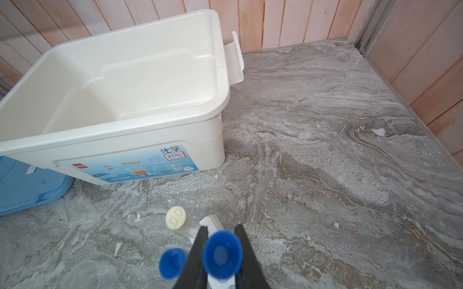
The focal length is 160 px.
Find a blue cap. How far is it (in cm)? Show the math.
Pixel: (222, 253)
Edge pixels: (203, 254), (242, 255)
Size in the image = √((242 − 203)² + (255 − 254)²) = 39 px
Real size ≈ 1.7 cm
Depth = focal length × real size / size in the image = 160 × 1.7 / 39 = 7.0 cm
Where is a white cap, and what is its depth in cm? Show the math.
Pixel: (176, 216)
Edge pixels: (165, 218), (186, 218)
Size in the image = 186 − 165 = 21 px
Real size ≈ 1.5 cm
Depth = focal length × real size / size in the image = 160 × 1.5 / 21 = 11.4 cm
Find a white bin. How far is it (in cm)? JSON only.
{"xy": [110, 113], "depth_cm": 40.5}
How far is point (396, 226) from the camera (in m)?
0.226
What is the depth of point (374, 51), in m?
0.447
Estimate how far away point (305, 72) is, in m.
0.413
